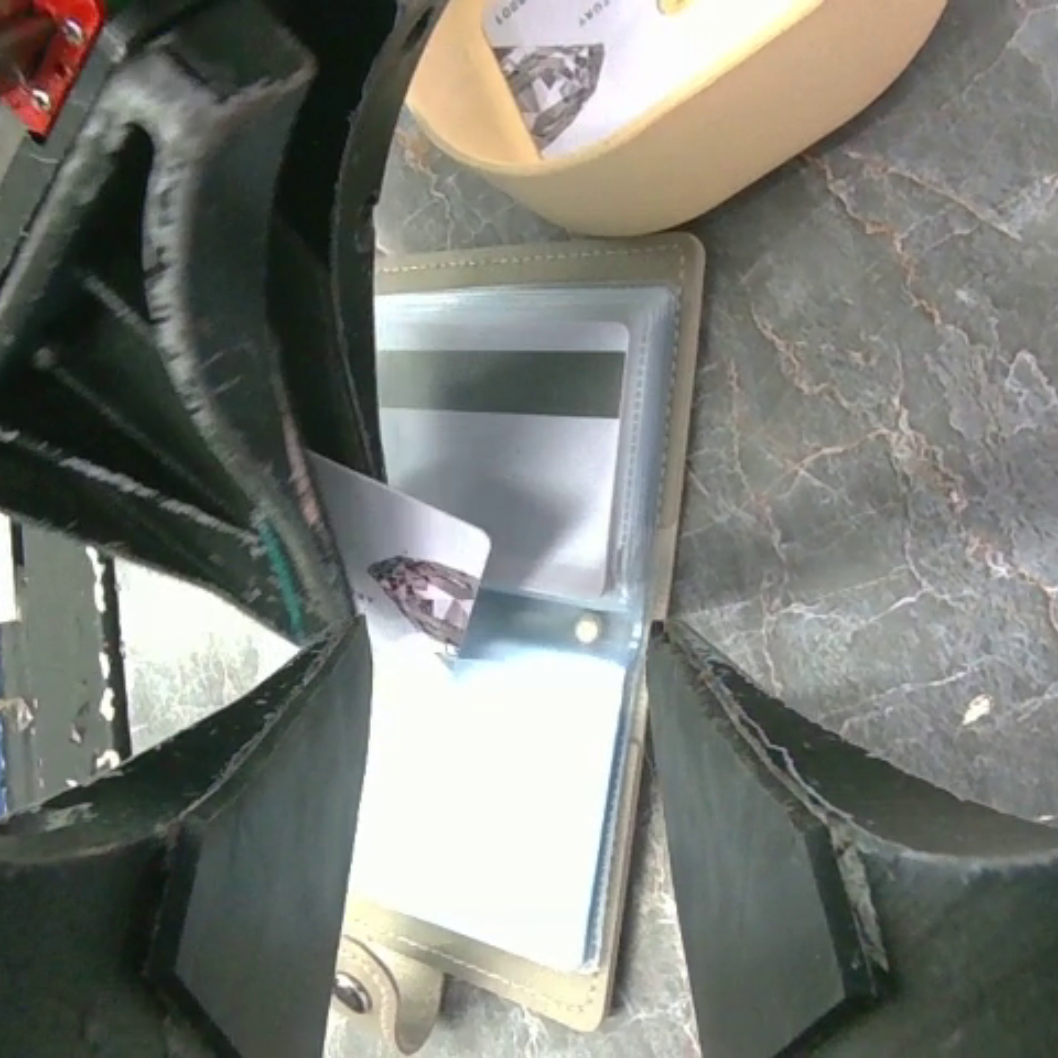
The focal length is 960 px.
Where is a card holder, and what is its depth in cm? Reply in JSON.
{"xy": [538, 336], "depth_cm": 19.2}
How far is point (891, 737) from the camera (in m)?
0.166
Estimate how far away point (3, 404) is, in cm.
14.2
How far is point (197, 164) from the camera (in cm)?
9.4
